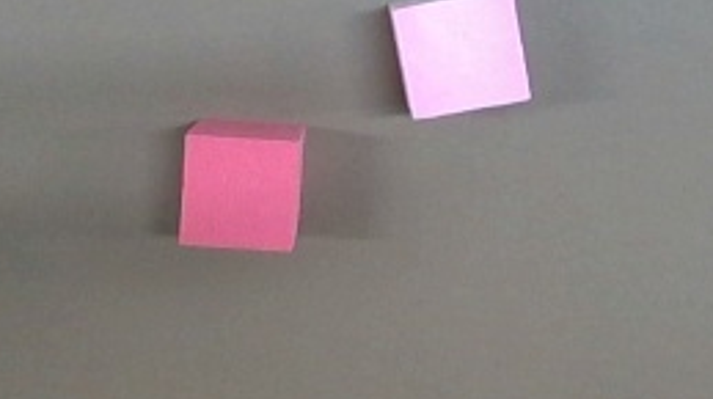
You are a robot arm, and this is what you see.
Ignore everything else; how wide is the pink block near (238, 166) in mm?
62 mm
